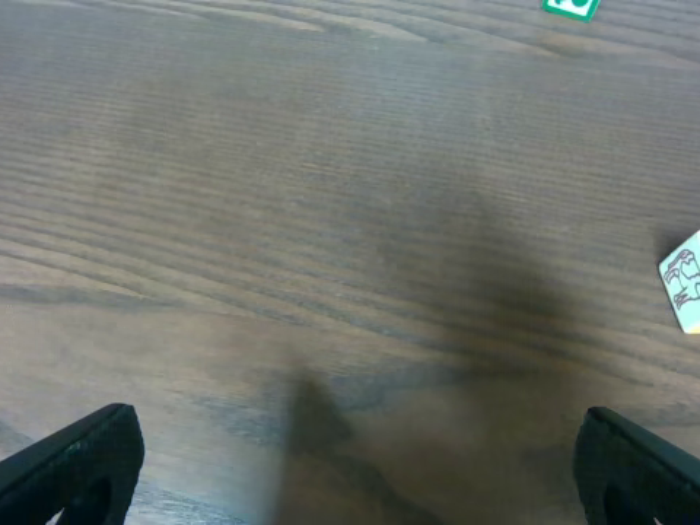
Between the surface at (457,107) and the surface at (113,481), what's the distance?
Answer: 22.2 centimeters
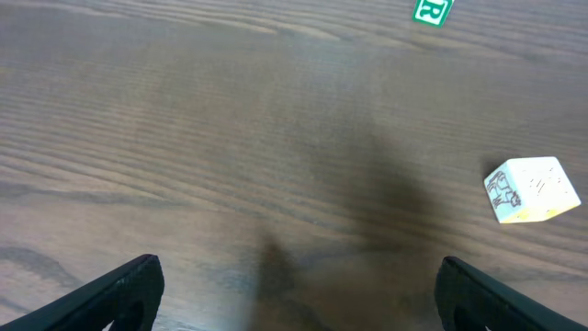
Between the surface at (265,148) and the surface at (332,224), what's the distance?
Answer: 7.4 centimeters
